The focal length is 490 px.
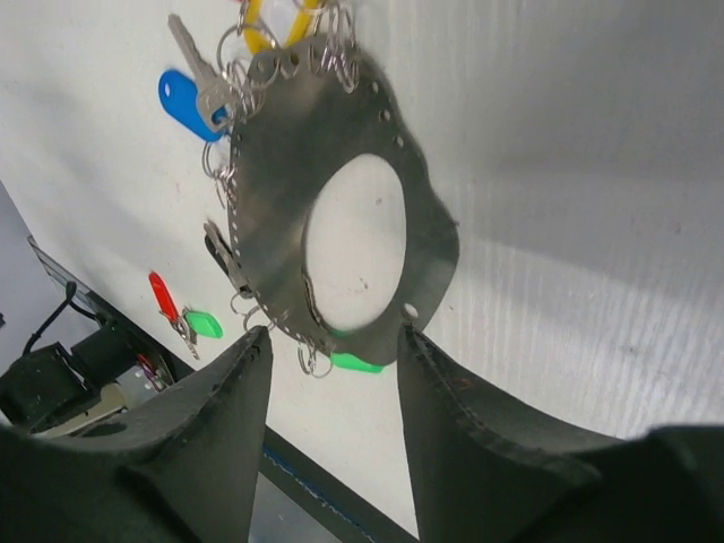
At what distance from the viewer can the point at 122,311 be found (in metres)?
0.565

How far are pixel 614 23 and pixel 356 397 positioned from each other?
0.226m

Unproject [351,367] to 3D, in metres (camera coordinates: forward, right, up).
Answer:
(0.269, -0.006, -0.053)

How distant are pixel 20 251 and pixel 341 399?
27.59 inches

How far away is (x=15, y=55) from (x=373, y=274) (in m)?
0.355

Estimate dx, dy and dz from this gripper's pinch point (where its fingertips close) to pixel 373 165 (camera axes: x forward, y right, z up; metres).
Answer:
(0.032, 0.013, 0.058)

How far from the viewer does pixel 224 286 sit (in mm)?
328

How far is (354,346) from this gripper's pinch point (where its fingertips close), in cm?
10.7

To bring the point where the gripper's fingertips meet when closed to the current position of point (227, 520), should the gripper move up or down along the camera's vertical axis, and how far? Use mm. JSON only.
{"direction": "down", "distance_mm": 28}

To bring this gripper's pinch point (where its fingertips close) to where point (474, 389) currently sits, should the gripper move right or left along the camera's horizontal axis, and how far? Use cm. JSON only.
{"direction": "right", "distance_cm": 3.0}

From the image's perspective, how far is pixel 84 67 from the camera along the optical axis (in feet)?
0.972

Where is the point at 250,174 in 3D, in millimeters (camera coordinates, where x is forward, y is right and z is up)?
(229, -53, 46)

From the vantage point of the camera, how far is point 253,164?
0.730 feet

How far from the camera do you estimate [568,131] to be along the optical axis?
13.1 centimetres

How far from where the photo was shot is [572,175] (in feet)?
0.446

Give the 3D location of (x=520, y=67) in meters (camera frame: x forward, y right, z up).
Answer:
(0.130, 0.041, 0.053)

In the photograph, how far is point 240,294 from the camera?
310 mm

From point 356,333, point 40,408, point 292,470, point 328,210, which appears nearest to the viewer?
point 328,210

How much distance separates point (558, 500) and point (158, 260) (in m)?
0.385

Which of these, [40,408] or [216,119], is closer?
[216,119]

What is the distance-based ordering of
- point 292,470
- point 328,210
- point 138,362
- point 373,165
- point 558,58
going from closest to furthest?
point 558,58 < point 373,165 < point 328,210 < point 292,470 < point 138,362

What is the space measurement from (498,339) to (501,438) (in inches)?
4.91

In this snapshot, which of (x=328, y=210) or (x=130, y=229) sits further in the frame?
(x=130, y=229)

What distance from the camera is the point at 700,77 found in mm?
107

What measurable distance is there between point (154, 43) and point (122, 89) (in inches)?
2.33

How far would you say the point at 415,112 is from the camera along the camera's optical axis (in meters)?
0.157

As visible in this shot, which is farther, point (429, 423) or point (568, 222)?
point (568, 222)
